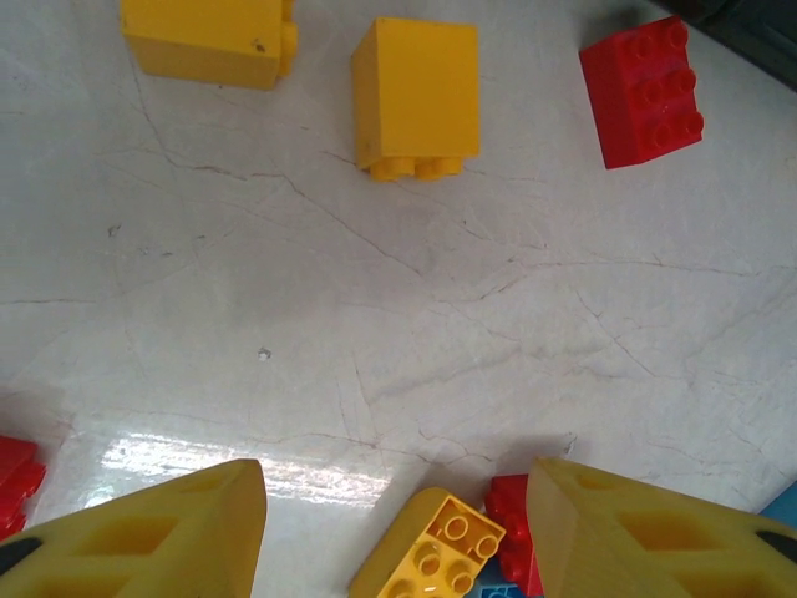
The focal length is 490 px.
If the studded yellow brick seen at 430,560 is nudged a bit to the left in the camera view, does the horizontal gap between it and the red brick seen at 641,87 shrink? Answer: No
To approach the studded yellow brick seen at 430,560 from the side away from the red brick seen at 641,87, do I come in from the right or left, in the camera view? Answer: Left
